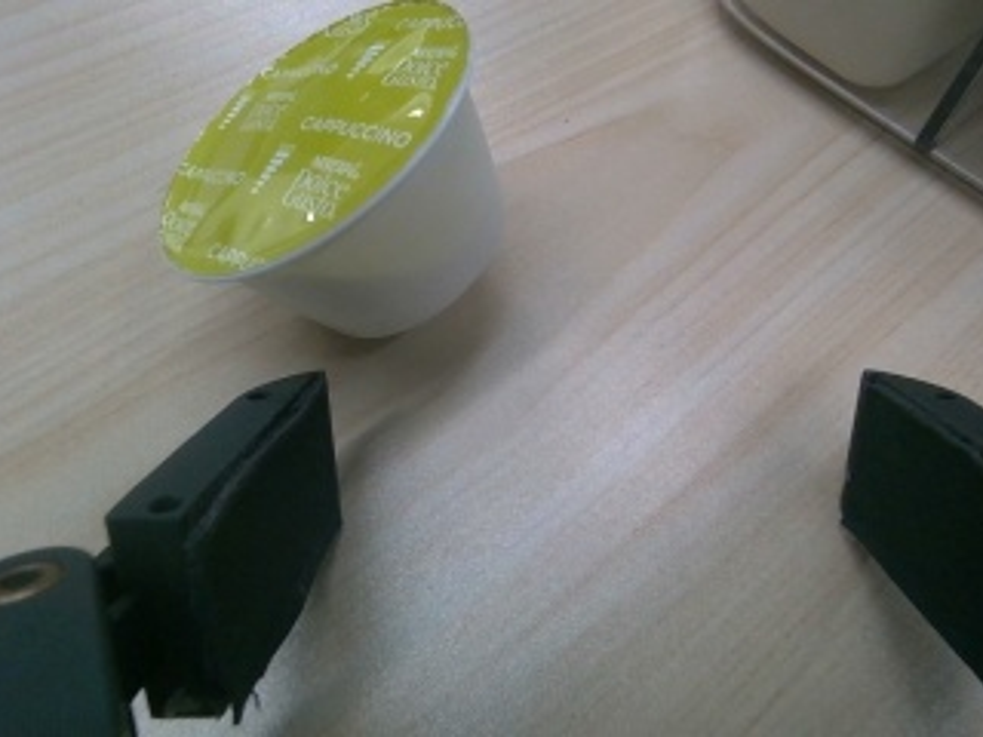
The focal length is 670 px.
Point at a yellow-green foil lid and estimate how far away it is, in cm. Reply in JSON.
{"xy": [321, 133], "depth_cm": 9.3}
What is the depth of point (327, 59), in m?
0.104
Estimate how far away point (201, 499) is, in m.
0.063
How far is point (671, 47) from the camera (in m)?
0.160
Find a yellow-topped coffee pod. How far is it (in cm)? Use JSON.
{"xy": [333, 207], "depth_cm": 8.5}
